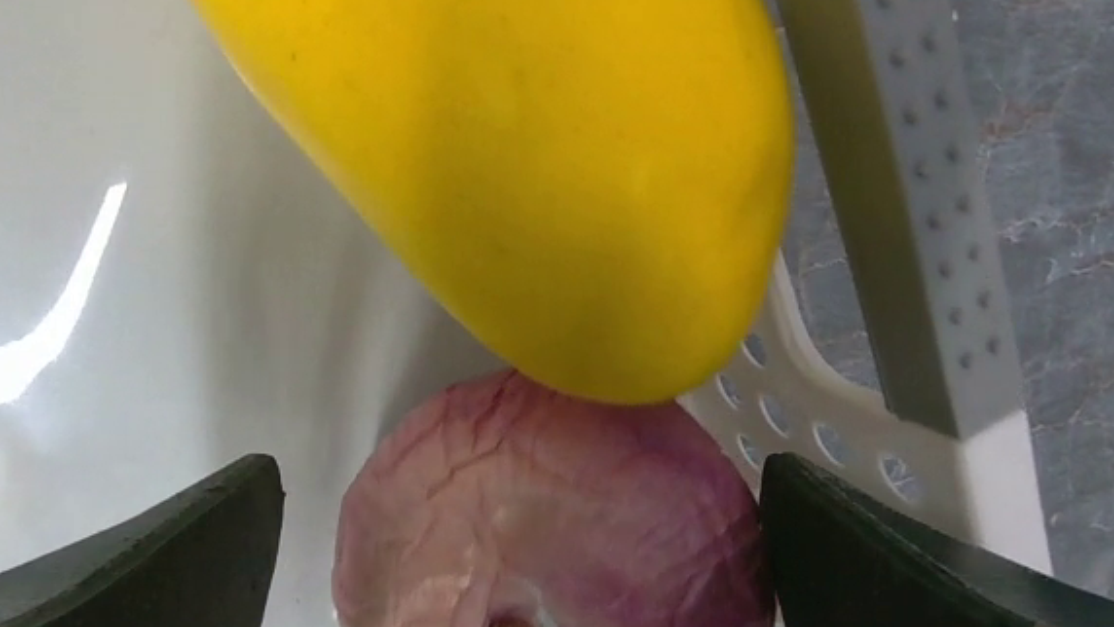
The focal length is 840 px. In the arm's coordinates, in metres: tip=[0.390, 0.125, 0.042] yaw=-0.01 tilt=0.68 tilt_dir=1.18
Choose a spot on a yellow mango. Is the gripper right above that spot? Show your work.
Yellow mango: at (507, 59)
Going straight down, the gripper lands at: (520, 469)
Offset right in the picture: about -0.018 m
Offset up in the picture: about 0.063 m
Picture right, in the arm's axes = (cos(yaw), sin(yaw)) = (cos(-0.01), sin(-0.01)) = (1.000, -0.010)
Picture up, in the arm's axes = (-sin(yaw), cos(yaw)) = (0.010, 1.000)
Move = offset right * picture right + offset up * picture up = -0.018 * (1.000, -0.010) + 0.063 * (0.010, 1.000) = (-0.017, 0.063) m
Target = tip + move = (0.390, 0.125) + (-0.017, 0.063) = (0.373, 0.188) m
Distance to move = sqrt((-0.017)^2 + 0.063^2) = 0.065 m
Lined up (within 0.02 m)? 0.065 >= 0.02, so no
